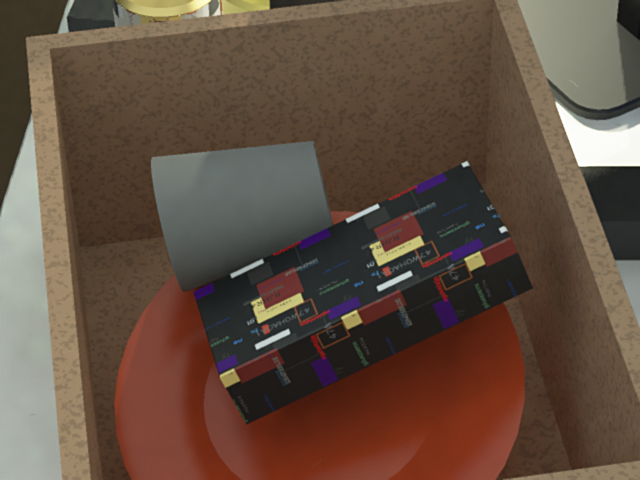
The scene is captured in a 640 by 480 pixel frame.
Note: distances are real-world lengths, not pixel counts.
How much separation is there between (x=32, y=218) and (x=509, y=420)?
1.308 feet

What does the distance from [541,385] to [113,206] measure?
301mm

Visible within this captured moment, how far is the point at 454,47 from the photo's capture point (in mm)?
1263

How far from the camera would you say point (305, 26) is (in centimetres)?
123.4

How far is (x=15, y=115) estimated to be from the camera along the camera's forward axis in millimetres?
2152

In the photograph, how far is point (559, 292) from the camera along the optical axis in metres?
1.157

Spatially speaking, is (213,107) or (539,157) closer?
(539,157)

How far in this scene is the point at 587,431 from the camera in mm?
1129

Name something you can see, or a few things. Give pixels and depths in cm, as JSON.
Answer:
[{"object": "box", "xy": [359, 292], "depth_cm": 108.6}]

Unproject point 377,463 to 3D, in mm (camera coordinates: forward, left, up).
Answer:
(1126, -32, -125)

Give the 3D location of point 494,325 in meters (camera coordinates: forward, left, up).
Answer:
(1.152, -0.100, -0.049)

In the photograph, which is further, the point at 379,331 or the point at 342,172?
the point at 342,172

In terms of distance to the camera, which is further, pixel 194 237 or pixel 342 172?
pixel 342 172

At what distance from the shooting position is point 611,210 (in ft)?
4.256

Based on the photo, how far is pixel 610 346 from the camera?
3.437 ft

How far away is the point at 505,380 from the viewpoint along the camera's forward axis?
1.133 meters

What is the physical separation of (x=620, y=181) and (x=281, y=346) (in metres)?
0.338

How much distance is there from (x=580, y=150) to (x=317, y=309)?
1.205 ft
